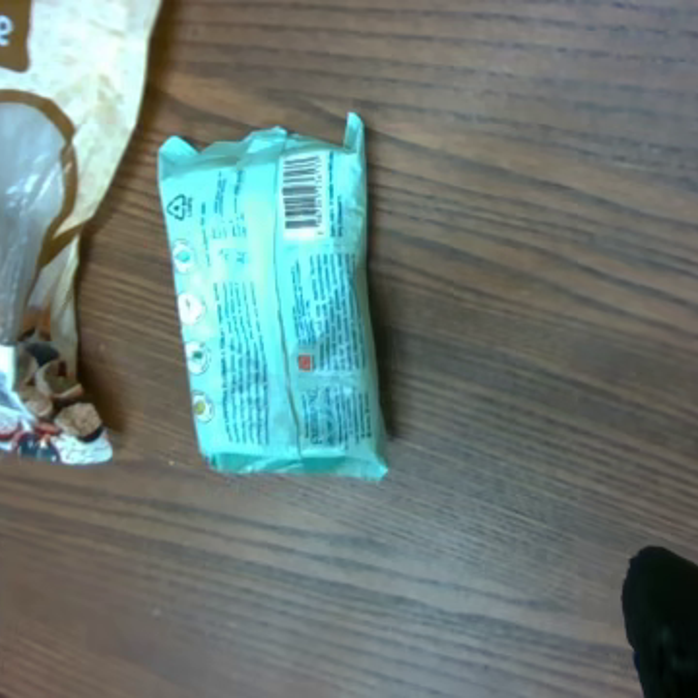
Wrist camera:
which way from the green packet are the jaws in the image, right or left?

right

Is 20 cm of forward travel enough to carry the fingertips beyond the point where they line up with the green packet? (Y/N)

Y

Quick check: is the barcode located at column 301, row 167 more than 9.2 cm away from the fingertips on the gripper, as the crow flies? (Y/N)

Y

